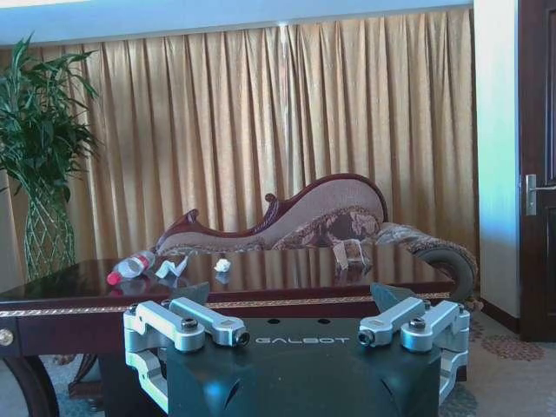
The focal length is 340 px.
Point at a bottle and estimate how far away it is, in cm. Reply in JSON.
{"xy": [134, 265], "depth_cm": 99.0}
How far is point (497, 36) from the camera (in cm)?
215.8
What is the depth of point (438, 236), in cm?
290.9
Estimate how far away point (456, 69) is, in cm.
283.8
